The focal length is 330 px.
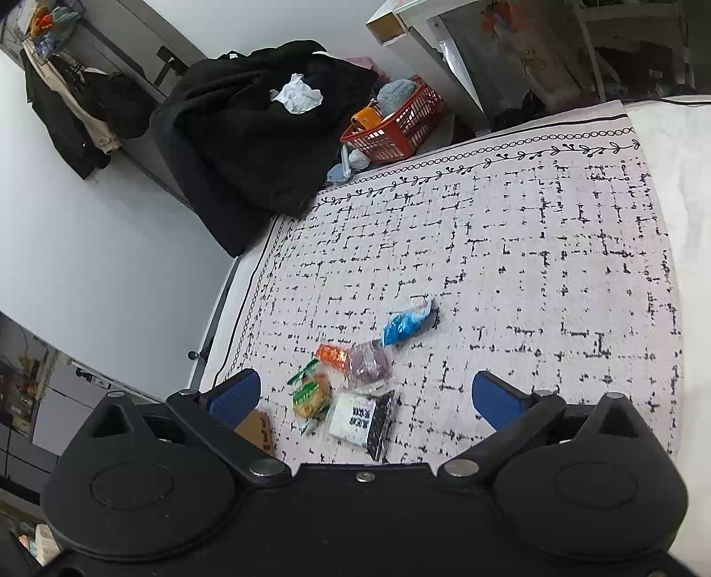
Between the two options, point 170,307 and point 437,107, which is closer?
point 437,107

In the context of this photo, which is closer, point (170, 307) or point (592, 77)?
point (592, 77)

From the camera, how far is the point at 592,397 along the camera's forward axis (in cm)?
20.7

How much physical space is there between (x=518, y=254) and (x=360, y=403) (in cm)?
21.4

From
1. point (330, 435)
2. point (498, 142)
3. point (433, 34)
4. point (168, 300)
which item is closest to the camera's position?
point (330, 435)

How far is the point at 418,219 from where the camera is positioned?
419 millimetres

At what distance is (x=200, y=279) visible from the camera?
1511 millimetres

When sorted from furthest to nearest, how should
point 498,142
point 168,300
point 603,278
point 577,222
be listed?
1. point 168,300
2. point 498,142
3. point 577,222
4. point 603,278

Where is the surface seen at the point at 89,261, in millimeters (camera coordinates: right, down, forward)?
(-1176, -135, 1046)

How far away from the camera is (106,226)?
1.12 m

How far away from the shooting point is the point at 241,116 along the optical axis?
0.53m

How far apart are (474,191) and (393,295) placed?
6.33 inches

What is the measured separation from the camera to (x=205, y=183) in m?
0.54

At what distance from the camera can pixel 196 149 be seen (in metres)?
0.50

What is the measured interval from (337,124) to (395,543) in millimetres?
706

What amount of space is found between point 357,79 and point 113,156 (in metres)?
1.29

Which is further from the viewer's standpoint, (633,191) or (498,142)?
(498,142)

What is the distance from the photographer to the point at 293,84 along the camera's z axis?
579 millimetres

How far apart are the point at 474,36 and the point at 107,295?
1.58 meters

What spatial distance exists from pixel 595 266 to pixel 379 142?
0.41 metres

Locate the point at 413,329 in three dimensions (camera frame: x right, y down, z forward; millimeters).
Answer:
(48, 36, 323)

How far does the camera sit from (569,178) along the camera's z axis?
11.90 inches

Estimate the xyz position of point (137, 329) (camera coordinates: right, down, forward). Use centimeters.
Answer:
(-100.6, 16.4, 121.2)
